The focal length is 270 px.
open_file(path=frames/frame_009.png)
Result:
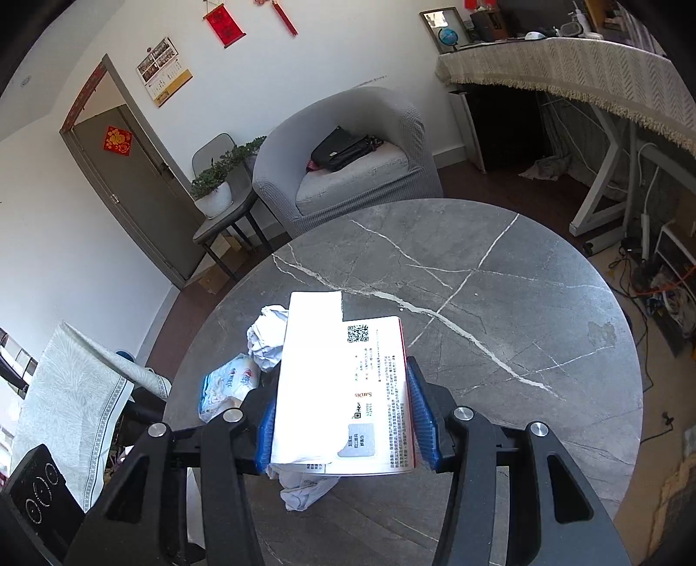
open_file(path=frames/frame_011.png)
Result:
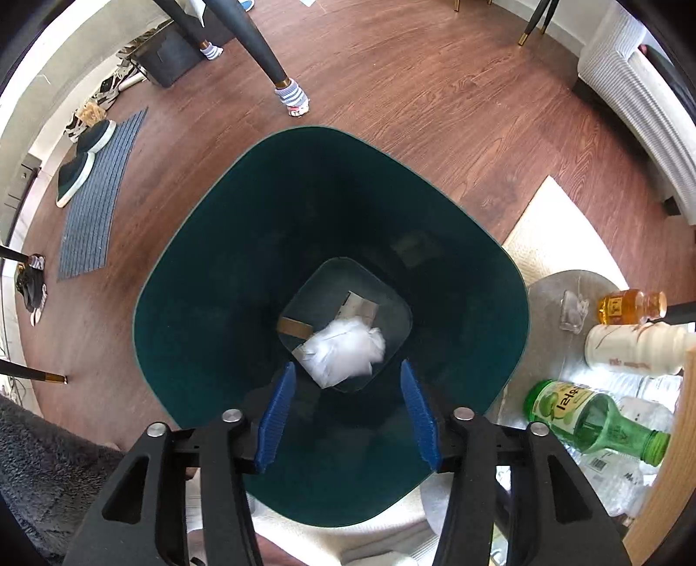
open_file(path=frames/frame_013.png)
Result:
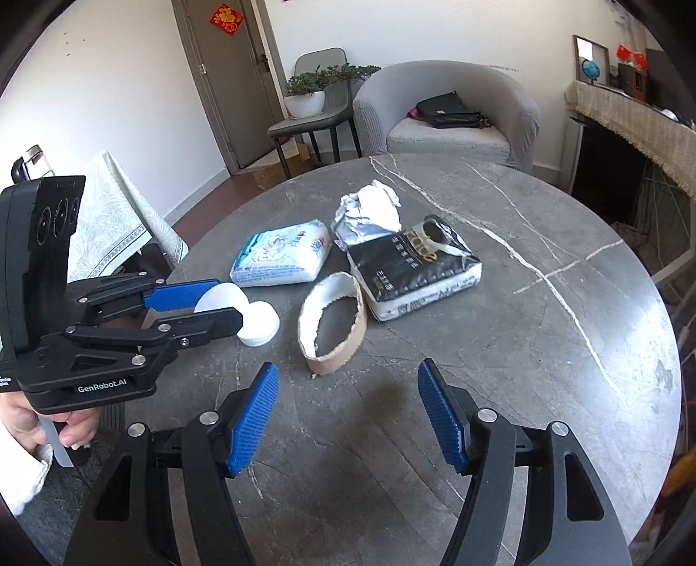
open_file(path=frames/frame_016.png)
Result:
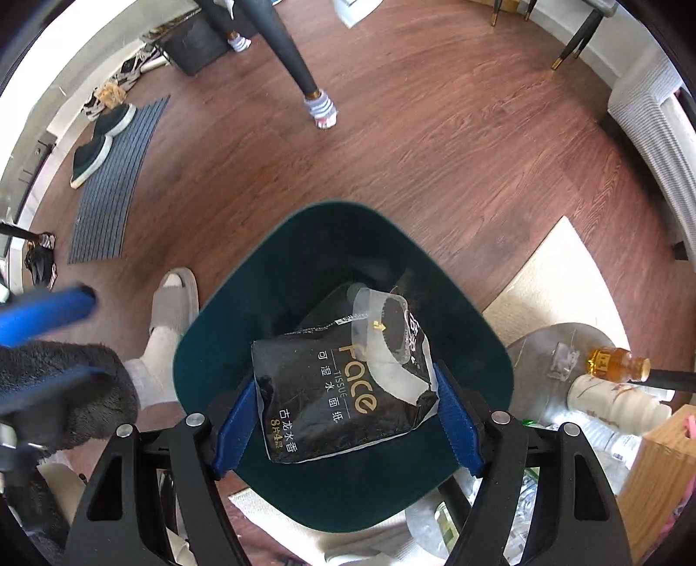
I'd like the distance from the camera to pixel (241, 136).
approximately 50.2 centimeters
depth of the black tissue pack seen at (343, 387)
approximately 9.5 centimeters
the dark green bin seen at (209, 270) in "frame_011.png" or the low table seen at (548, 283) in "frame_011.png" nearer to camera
the dark green bin
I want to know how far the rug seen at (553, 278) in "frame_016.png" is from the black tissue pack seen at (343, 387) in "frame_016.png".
approximately 53.8 centimeters
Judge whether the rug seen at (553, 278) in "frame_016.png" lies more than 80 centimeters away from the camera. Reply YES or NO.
NO
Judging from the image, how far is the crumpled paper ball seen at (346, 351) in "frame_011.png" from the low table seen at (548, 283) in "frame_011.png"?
approximately 29.3 centimeters
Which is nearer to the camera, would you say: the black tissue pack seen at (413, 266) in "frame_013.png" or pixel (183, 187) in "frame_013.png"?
the black tissue pack seen at (413, 266) in "frame_013.png"
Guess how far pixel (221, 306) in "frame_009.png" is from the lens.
approximately 36.6 centimeters
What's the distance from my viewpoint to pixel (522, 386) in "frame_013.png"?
approximately 11.1 centimeters
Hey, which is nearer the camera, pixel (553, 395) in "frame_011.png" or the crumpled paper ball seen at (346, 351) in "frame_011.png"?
pixel (553, 395) in "frame_011.png"
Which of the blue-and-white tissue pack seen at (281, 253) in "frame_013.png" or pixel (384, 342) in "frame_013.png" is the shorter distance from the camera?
pixel (384, 342) in "frame_013.png"
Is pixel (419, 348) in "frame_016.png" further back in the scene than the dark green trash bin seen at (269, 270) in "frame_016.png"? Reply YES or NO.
NO
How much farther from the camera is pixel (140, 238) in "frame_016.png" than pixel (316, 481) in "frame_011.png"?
33.5 centimeters
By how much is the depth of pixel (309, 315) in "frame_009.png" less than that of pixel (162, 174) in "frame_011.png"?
37.6 centimeters
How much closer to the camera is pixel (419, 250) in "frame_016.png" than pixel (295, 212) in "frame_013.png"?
9.7 centimeters
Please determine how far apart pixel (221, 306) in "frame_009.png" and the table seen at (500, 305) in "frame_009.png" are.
approximately 35.8 centimeters
